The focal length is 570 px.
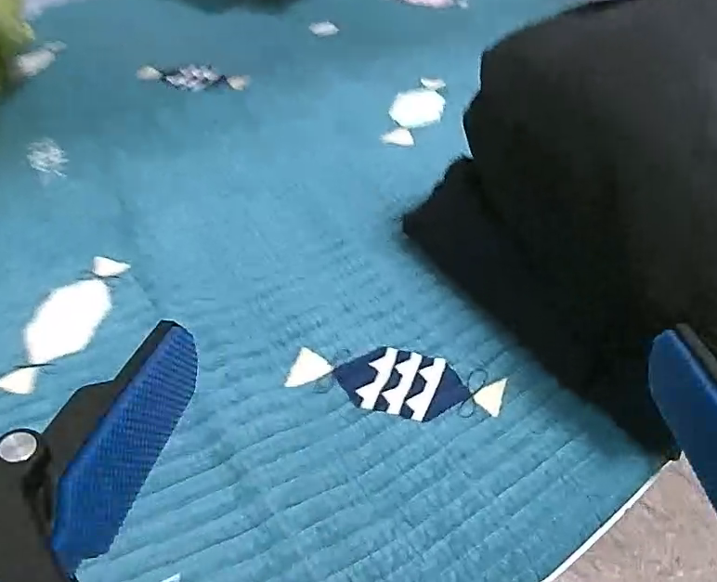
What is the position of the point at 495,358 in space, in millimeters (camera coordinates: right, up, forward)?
(115, -60, 472)

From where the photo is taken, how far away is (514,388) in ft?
1.486

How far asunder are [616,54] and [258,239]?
0.372 metres

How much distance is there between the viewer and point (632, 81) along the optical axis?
35.2cm

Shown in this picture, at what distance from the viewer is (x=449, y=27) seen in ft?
2.969

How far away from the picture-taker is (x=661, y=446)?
40.6 centimetres

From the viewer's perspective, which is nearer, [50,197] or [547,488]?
[547,488]

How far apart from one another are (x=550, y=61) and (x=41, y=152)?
2.044ft

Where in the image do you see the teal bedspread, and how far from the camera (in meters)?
(257, 221), 0.573 meters

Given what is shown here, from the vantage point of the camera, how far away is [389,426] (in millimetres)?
432

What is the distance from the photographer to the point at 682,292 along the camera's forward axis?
0.339 m

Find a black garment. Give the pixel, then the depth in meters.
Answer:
[619,184], 0.360 meters

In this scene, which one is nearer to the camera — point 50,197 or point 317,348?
point 317,348

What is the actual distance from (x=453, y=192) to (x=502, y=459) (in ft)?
0.920

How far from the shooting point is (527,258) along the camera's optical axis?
0.531m

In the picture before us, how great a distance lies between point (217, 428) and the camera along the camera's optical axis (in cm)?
42.3

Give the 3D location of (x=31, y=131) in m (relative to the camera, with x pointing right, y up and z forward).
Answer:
(-0.467, 0.194, 0.673)

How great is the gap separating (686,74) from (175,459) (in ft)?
1.587

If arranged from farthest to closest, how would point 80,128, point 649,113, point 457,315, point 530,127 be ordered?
point 80,128 > point 457,315 > point 530,127 > point 649,113
